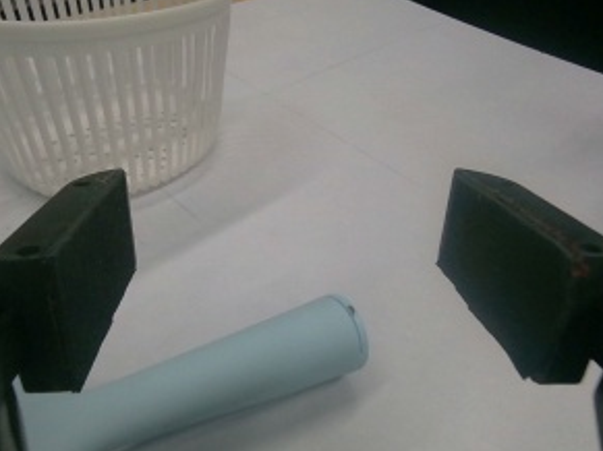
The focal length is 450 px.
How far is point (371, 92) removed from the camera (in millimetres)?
357

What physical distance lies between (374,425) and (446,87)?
0.297 metres

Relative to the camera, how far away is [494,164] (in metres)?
0.309

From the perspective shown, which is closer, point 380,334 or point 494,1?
point 380,334

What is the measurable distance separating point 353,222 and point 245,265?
0.220 feet

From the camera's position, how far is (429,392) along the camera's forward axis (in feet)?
0.603

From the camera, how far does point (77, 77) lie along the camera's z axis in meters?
0.175

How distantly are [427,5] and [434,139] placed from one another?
1.065ft

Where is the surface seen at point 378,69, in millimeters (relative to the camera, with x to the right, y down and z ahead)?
(64, -133, 389)

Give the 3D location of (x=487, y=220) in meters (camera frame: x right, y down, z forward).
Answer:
(0.038, -0.001, 0.095)

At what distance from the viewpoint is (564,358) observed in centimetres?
8.1

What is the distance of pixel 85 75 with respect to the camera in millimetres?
175

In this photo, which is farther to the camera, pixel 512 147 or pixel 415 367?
pixel 512 147

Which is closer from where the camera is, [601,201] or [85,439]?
[85,439]

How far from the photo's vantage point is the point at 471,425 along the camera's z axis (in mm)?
176

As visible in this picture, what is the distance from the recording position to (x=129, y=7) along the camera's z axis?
258mm

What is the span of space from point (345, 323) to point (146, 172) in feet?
0.433
